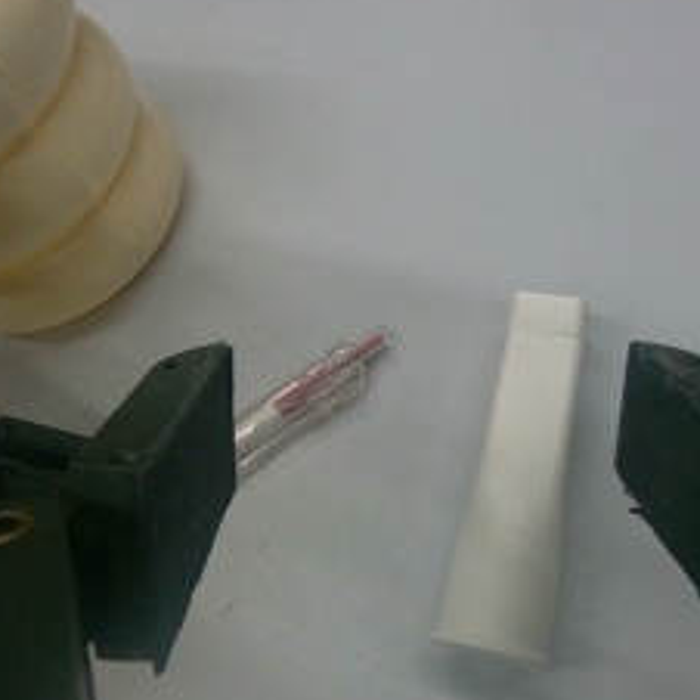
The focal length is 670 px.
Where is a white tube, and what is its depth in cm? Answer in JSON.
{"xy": [503, 590], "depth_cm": 14.1}
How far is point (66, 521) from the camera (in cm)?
6.8
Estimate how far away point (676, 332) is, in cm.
18.0
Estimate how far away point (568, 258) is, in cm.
19.8
